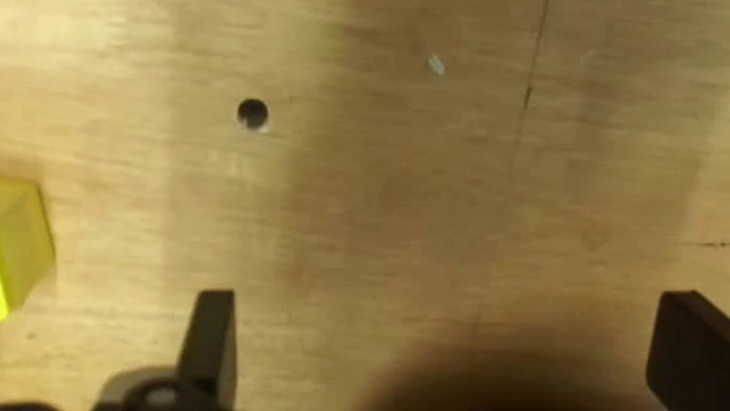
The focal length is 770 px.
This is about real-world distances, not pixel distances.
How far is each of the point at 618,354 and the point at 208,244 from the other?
142mm

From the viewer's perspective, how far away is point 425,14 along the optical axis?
22.6cm

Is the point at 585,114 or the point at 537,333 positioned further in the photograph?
the point at 537,333

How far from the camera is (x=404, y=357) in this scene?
26.2 centimetres

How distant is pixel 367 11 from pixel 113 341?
13.6 cm

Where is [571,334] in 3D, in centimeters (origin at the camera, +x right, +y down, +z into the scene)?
(6.8, 4.3, 26.2)

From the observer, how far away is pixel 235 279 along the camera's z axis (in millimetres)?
249

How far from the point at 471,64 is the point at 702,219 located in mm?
89

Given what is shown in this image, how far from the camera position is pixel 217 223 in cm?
24.2

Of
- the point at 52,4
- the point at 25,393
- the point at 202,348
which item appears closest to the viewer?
the point at 202,348

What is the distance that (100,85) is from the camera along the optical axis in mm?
227

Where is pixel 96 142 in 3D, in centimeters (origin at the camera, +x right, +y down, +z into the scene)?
(-8.2, -1.9, 23.3)

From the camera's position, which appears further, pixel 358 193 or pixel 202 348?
pixel 358 193

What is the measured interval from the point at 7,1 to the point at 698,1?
7.68 inches

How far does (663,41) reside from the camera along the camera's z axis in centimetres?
23.2

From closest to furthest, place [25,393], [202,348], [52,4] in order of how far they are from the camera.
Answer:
1. [202,348]
2. [52,4]
3. [25,393]

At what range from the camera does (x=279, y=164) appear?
23.8 centimetres

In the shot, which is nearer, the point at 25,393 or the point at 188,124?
the point at 188,124

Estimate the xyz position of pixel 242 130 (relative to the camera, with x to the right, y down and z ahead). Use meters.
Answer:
(-0.037, -0.023, 0.234)

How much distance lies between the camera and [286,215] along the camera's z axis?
0.243 m

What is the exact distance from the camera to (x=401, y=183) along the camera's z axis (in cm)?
24.2

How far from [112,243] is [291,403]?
0.082 m

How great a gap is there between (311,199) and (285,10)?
5.7 centimetres
